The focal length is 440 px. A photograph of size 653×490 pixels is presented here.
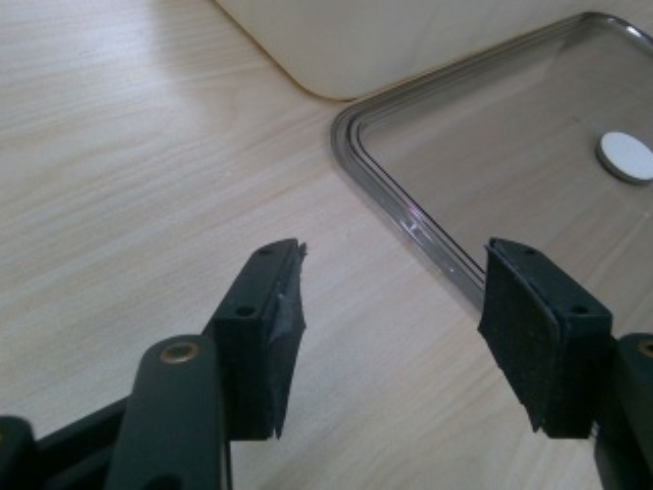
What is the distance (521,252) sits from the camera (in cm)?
9.1

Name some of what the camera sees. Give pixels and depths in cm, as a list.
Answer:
- disc (629,158): 23.8 cm

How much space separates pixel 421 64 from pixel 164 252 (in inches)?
6.46

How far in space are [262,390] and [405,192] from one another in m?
0.14

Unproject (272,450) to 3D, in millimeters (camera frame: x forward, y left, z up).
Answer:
(136, 16, -62)

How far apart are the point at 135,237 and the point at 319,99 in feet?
0.37

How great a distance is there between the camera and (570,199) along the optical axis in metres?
0.22

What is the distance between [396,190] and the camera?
20.0 cm

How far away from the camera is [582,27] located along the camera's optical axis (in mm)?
332

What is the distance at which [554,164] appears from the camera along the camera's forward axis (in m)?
0.23

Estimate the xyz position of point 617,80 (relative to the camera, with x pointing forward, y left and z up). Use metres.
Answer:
(0.296, -0.203, 0.115)

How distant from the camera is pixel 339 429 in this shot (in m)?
0.14

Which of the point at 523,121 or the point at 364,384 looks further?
the point at 523,121

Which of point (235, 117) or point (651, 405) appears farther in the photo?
point (235, 117)

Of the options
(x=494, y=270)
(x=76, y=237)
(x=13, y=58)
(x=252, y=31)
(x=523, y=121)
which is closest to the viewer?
(x=494, y=270)

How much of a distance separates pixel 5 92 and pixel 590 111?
0.31 metres

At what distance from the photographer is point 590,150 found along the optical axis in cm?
24.6

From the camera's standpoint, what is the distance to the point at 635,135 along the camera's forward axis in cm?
26.4
